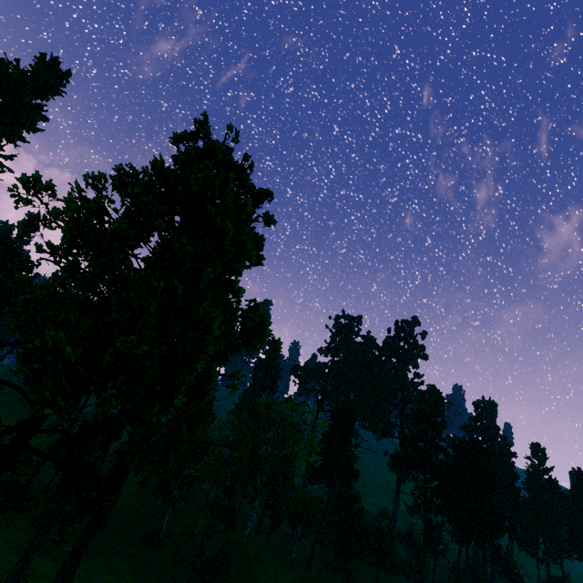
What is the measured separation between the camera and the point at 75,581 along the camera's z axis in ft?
89.7

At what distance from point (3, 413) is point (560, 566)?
4845 inches

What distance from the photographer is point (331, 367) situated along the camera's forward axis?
79812 mm

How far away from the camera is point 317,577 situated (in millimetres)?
44906

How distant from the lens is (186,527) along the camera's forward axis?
45125 millimetres

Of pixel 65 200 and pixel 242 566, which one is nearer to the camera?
pixel 65 200

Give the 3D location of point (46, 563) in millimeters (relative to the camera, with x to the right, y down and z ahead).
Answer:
(-22963, 25434, 27266)

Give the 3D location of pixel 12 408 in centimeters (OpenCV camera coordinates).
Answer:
(-5971, 2503, 6234)

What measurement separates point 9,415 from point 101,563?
1649 inches

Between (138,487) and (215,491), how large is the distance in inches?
924

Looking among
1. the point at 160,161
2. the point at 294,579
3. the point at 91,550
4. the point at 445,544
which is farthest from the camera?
the point at 445,544

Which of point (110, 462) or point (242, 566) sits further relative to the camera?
point (110, 462)

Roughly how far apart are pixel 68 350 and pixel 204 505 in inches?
2755

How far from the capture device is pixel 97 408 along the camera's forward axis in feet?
28.5

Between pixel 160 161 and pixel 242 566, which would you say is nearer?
pixel 160 161

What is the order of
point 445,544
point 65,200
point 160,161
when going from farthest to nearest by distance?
point 445,544
point 65,200
point 160,161

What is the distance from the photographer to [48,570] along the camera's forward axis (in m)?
26.5

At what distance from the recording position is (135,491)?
55000 millimetres

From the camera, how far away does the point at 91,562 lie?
104 feet

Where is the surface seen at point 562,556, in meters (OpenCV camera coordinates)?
(59.73, 58.33, 64.25)

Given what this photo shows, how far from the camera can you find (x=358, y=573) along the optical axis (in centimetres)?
5141

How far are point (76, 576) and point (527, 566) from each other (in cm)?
11052

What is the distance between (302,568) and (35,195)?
5903 centimetres
